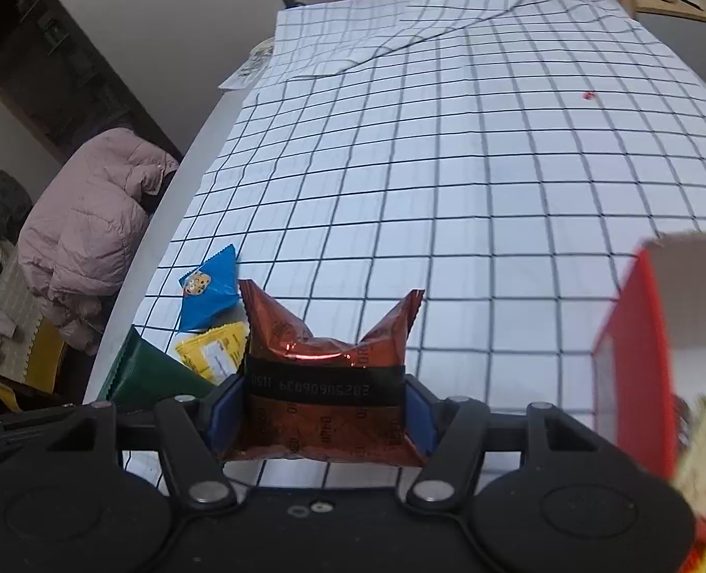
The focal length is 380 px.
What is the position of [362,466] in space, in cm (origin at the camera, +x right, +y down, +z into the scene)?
(0.8, 11.3, 22.3)

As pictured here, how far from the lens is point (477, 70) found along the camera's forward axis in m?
0.415

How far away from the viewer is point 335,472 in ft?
0.742

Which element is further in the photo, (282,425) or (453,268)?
(453,268)

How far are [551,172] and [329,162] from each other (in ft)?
0.753

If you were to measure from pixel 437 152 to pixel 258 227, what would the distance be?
0.197 metres

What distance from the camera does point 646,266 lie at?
12.2 cm

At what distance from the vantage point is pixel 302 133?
457 mm

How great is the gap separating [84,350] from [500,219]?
4.014ft

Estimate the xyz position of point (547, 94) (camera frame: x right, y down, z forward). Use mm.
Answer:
(223, -215, 350)

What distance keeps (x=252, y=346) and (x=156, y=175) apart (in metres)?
0.973

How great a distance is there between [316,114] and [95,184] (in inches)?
28.21

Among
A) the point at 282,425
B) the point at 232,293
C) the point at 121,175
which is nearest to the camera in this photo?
the point at 282,425

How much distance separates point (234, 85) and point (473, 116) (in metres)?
0.504

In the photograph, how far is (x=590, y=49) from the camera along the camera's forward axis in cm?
37.5

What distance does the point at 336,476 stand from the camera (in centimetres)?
22.4

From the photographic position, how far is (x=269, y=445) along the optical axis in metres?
0.127

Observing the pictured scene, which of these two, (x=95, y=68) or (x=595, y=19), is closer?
(x=595, y=19)

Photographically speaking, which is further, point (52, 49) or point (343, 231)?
point (52, 49)

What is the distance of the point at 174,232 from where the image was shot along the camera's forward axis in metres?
0.440

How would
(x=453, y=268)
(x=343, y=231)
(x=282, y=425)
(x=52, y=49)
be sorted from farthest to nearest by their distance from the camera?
(x=52, y=49) > (x=343, y=231) > (x=453, y=268) > (x=282, y=425)

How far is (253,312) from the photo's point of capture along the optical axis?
13.9 centimetres

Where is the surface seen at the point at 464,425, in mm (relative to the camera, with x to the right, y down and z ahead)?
(27, 32, 82)
